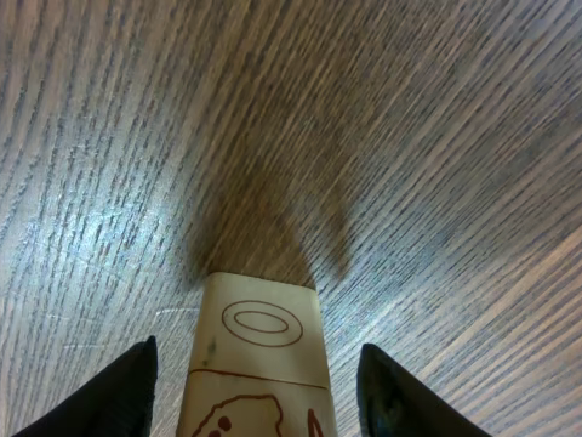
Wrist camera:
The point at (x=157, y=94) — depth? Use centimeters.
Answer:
7.8 cm
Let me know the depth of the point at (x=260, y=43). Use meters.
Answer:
0.074 m
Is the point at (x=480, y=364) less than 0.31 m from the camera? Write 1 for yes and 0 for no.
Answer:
1
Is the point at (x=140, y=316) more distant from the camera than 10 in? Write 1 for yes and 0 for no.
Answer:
0
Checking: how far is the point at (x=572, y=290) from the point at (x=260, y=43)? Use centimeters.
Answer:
10.4 cm
